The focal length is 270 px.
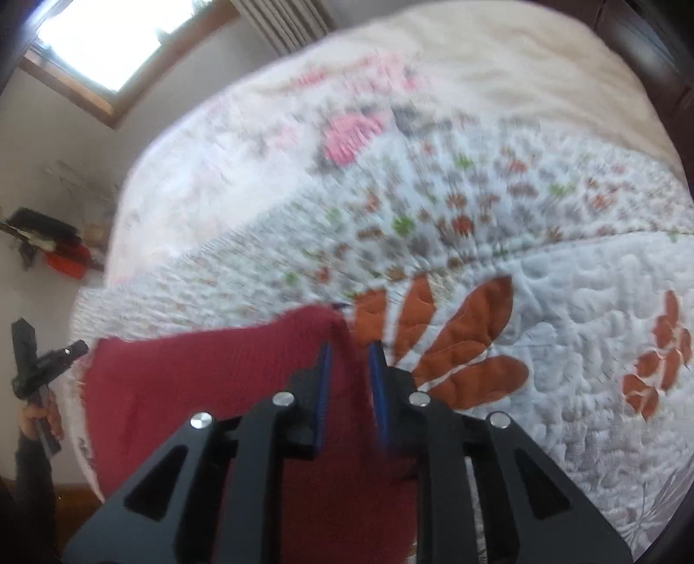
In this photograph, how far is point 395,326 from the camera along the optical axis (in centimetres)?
14.8

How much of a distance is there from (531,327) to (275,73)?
760mm

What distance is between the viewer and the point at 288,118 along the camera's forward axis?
0.43 meters

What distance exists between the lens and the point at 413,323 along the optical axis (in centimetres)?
14.4

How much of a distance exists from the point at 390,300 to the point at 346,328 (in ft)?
0.10

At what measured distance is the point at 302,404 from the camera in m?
0.08

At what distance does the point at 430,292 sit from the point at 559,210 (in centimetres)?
9.5

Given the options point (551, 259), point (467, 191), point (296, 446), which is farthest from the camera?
point (467, 191)

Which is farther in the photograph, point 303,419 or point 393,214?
point 393,214

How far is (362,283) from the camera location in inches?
6.55

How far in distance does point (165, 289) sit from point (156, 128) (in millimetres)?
1871

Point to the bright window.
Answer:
(108, 39)

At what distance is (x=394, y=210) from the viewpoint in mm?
160

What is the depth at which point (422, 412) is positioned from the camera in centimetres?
7.3

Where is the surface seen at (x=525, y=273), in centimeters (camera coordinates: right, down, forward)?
(9.6, -0.6, 12.0)

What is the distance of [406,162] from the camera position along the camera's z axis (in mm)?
170

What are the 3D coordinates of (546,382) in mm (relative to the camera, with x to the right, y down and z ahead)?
(109, 54, 109)

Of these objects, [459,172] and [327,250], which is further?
[327,250]
